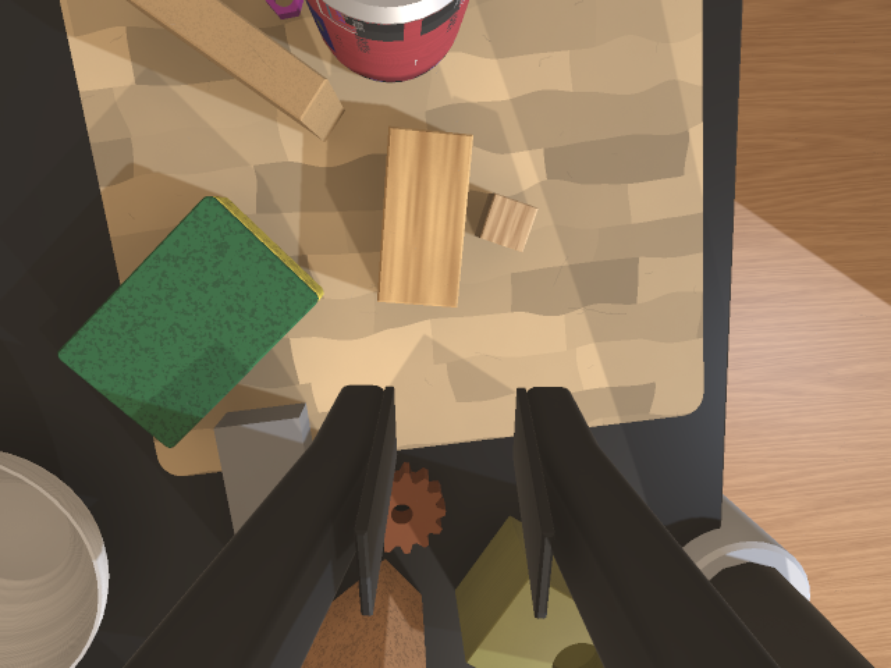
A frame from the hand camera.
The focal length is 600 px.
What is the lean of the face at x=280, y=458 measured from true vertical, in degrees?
90
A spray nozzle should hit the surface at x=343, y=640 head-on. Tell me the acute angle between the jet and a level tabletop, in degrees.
0
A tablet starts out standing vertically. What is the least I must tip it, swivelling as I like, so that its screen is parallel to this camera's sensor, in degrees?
77
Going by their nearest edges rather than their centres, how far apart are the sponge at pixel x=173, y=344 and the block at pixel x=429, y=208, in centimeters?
3
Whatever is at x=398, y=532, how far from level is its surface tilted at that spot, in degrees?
0
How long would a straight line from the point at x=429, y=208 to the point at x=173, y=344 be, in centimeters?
14
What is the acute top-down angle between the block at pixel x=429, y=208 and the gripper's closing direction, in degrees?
85
